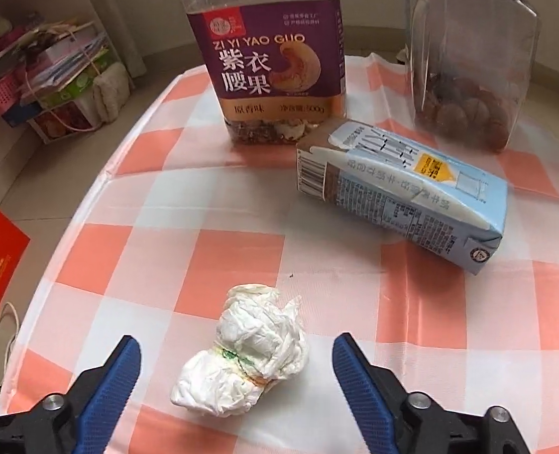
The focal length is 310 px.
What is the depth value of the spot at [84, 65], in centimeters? approximately 73.1 centimeters
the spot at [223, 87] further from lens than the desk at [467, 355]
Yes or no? yes
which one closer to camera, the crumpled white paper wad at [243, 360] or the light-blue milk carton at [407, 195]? the crumpled white paper wad
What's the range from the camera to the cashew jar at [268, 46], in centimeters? approximately 16.3 centimeters
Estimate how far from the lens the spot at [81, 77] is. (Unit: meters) approximately 0.738 meters
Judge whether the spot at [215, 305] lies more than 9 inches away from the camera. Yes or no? no
